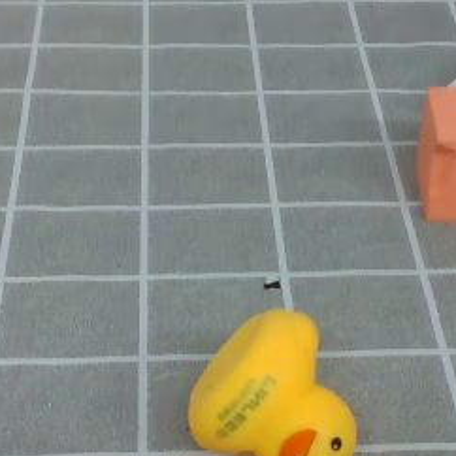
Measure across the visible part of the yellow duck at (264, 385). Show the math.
Real size: about 4.6 cm
Endpoints: (212, 362), (354, 426)
Size in the image = sqrt((354 - 212)^2 + (426 - 362)^2) = 156 px
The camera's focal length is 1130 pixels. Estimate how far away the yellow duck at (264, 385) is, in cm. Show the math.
Distance from the camera = focal length * real size / size in the image = 1130 * 4.6 / 156 = 33.3 cm
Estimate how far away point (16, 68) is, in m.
0.50
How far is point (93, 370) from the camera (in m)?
0.36
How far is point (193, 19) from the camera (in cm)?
54.3
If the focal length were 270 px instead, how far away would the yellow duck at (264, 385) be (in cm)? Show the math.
Distance from the camera = focal length * real size / size in the image = 270 * 4.6 / 156 = 8.0 cm
